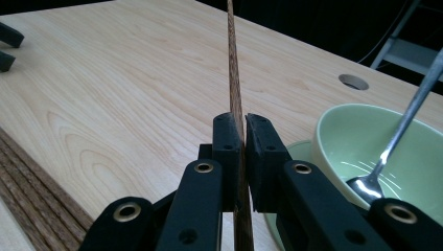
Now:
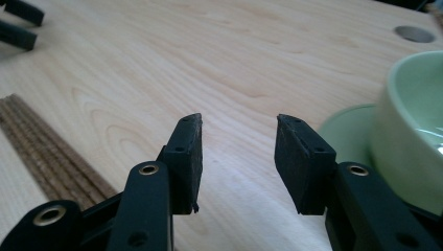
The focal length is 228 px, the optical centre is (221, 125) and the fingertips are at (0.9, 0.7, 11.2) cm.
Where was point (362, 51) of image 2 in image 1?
[312, 94]
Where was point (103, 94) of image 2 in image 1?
[79, 119]
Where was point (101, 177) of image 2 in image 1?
[72, 199]
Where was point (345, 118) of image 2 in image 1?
[293, 151]
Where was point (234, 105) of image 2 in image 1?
[200, 135]
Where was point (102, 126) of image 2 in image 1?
[76, 150]
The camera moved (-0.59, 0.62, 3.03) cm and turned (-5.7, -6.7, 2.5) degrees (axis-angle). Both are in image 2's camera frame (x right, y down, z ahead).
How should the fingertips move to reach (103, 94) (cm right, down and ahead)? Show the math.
Same point in image 1: (79, 119)
Lens distortion: small
Corrected for the turn = (79, 119) rotated by (5.7, 6.7, -2.5) degrees = (112, 103)
Parallax in x = 112 - 103 = 9 px, too small to triangulate
Estimated depth ≈ 22.8 cm
Right of the camera = (x - centre x) × depth / focal length = (103 - 221) × 22.8 / 228 = -11.8 cm
Down from the camera = (y - centre y) × depth / focal length = (94 - 125) × 22.8 / 228 = -3.1 cm
Offset = (right, down, depth) - fingertips = (-11.8, -3.1, 22.8) - (0.9, 0.7, 11.2) = (-12.7, -3.8, 11.6) cm
Would closing now pinch that exact spot? no
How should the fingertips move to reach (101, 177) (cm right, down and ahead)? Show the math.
Same point in image 1: (72, 199)
Lens distortion: small
Corrected for the turn = (72, 199) rotated by (5.7, 6.7, -2.5) degrees = (113, 176)
Parallax in x = 113 - 101 = 12 px
Pixels from centre = 113 - 221 = -108 px
Depth = (focal length × move right - pixels from centre × move ahead) / parallax = (228 × (-0.59) - (-108) × 3.03) / 12 = (-134.52 - (-327.24)) / 12 = 192.72 / 12 = 16.1 cm
Right of the camera = (x - centre x) × depth / focal length = (101 - 221) × 16.1 / 228 = -8.5 cm
Down from the camera = (y - centre y) × depth / focal length = (177 - 125) × 16.1 / 228 = 3.7 cm
Offset = (right, down, depth) - fingertips = (-8.5, 3.7, 16.1) - (0.9, 0.7, 11.2) = (-9.4, 3.0, 4.9) cm
Would closing now pinch that exact spot? no
